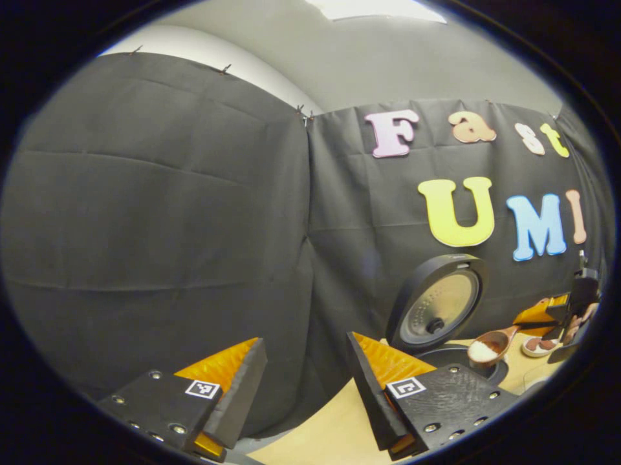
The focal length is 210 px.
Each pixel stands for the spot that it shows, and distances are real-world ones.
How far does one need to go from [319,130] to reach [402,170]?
0.588m

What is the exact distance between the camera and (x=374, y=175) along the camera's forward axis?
92.3 cm

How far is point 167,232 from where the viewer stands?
0.474m

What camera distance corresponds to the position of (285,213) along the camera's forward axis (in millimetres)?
908

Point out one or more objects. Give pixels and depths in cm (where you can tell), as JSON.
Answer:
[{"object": "rice cooker", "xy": [440, 307], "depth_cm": 34.5}, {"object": "wooden spoon", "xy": [489, 349]}]

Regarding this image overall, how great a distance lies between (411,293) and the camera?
0.308 metres

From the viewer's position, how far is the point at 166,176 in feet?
1.565

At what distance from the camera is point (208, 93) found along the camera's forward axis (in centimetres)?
59.1

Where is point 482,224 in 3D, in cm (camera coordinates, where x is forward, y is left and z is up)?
(65.5, -73.3, 4.1)

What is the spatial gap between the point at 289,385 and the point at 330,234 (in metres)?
0.839

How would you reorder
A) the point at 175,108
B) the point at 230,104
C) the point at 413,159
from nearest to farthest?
1. the point at 175,108
2. the point at 230,104
3. the point at 413,159

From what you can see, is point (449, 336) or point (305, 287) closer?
point (449, 336)

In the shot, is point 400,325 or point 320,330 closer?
point 400,325

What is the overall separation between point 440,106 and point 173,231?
148.7cm

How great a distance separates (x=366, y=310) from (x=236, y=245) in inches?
25.60

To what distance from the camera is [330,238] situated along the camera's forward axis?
0.960 metres

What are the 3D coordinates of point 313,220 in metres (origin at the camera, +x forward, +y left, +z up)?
(1.011, -0.014, 0.067)

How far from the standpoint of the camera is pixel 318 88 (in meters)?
2.312
